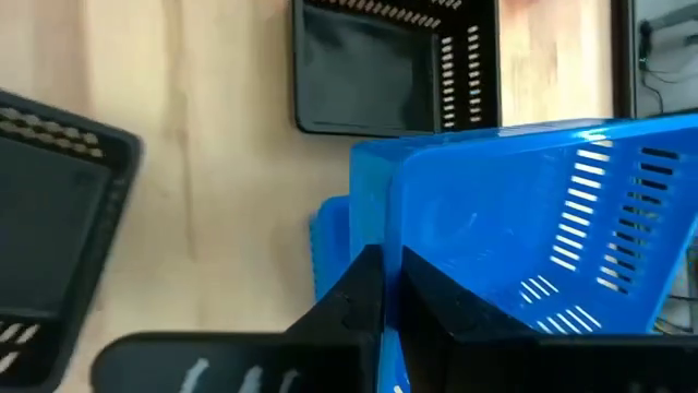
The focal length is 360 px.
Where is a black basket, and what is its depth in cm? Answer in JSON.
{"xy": [69, 157], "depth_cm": 18.3}
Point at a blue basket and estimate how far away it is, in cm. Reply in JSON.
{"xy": [546, 214], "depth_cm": 18.7}
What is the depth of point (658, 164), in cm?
16.0
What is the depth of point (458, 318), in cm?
6.3
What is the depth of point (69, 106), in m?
0.184
